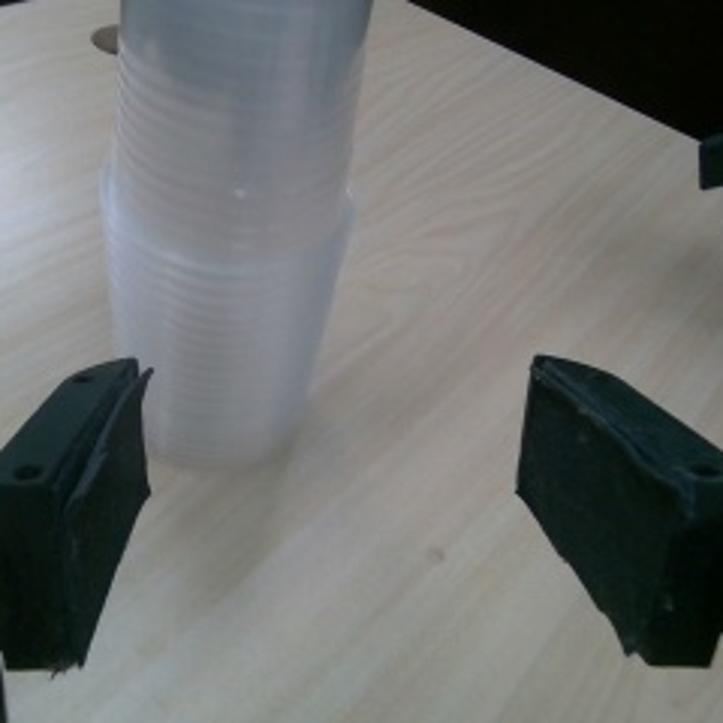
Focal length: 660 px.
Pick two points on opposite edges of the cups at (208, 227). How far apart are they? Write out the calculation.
Actual span ≈ 6.6 cm
Opposite edges: (103, 217), (343, 240)
Span in pixels = √((343 - 103)² + (240 - 217)²) = 241 px
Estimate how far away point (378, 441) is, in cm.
25.2
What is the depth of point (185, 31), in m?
0.134
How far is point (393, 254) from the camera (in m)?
0.327
